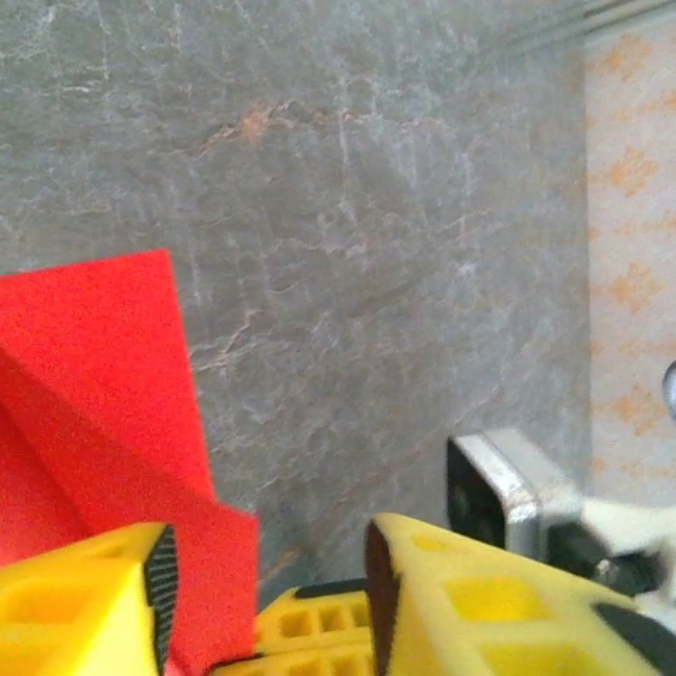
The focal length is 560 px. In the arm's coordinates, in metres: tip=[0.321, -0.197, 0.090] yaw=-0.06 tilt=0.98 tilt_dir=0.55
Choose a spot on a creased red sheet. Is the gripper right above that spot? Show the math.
Creased red sheet: pixel (6, 418)
Going straight down, the gripper lands at: (42, 485)
Gap right in the image ≈ -0.009 m
Gap up in the image ≈ 0.018 m
Image right, in the arm's axes = (cos(yaw), sin(yaw)) = (cos(-0.06), sin(-0.06)) = (0.998, -0.060)
Image up, in the arm's axes = (-sin(yaw), cos(yaw)) = (0.060, 0.998)
Move = gap right × image right + gap up × image up = -0.009 × (0.998, -0.060) + 0.018 × (0.060, 0.998) = (-0.008, 0.019) m
New position = tip + move = (0.321, -0.197) + (-0.008, 0.019) = (0.313, -0.178) m
Distance to move = √((-0.008)² + 0.019²) = 0.021 m
Lined up (within 0.02 m)? 0.021 ≥ 0.02, so no
